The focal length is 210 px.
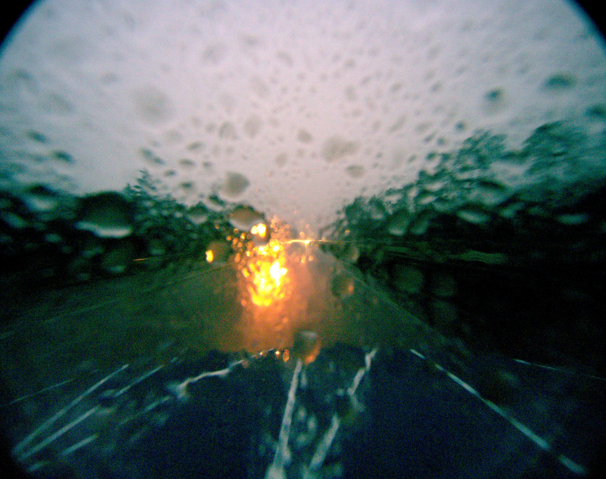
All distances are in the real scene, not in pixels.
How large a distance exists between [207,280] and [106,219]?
20.7 metres

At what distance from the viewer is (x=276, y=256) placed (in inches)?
777

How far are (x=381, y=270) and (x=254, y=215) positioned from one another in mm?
46065

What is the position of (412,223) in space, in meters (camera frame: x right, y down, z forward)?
(33.10, -5.55, 64.91)

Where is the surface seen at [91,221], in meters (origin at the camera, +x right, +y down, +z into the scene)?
(-20.71, -1.94, 20.68)

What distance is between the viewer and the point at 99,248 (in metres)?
20.7

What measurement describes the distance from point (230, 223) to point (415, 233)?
46.1m

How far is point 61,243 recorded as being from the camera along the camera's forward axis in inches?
794

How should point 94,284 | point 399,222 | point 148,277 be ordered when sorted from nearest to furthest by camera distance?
point 94,284 → point 148,277 → point 399,222

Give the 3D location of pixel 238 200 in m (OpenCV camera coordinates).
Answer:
(-16.90, -10.57, 54.94)

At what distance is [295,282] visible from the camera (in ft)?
27.5

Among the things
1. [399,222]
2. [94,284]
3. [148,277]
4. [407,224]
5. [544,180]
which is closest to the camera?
[94,284]

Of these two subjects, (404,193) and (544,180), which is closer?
(544,180)

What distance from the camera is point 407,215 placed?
222ft

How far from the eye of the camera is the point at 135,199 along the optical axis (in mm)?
65392

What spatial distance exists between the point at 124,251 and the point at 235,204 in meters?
30.4

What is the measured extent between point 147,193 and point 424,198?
270ft

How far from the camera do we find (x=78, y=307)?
5939 millimetres

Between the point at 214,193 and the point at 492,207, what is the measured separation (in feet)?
185

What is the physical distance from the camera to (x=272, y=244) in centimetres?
1962

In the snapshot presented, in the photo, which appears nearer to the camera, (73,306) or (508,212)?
(73,306)

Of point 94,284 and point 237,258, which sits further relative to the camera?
point 237,258

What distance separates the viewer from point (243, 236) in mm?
48777
